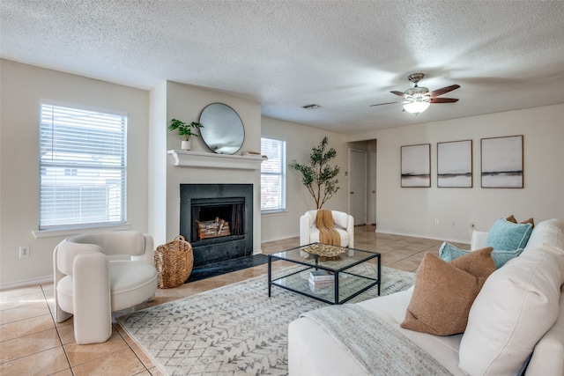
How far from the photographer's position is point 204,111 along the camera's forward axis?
4.09m

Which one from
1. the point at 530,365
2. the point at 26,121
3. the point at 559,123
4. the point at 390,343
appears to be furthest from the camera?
the point at 559,123

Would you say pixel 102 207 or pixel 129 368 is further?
pixel 102 207

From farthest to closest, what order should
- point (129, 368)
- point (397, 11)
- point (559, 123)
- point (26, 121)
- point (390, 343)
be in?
point (559, 123)
point (26, 121)
point (397, 11)
point (129, 368)
point (390, 343)

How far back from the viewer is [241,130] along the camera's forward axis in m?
4.47

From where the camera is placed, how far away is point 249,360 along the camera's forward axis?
1.88 metres

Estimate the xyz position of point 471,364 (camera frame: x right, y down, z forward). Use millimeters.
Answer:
(670, 622, 1037)

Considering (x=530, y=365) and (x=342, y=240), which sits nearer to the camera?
(x=530, y=365)

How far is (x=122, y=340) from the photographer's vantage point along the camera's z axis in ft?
7.01

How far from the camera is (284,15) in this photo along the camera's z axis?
7.57 feet

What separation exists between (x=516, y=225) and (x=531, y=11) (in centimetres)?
164

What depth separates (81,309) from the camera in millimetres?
2057

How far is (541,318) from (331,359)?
70cm

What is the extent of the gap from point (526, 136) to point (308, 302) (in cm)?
489

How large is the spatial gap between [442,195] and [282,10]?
5157 mm

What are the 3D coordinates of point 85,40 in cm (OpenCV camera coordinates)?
(-183, -137, 273)

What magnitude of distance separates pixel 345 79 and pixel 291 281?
251cm

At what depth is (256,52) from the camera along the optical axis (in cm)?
295

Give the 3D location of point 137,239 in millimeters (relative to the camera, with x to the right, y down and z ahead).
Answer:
(-1363, 481, 2764)

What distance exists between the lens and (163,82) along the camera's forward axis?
3.81 m

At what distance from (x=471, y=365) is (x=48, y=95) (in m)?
4.47

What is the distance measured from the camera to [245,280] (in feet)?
11.2
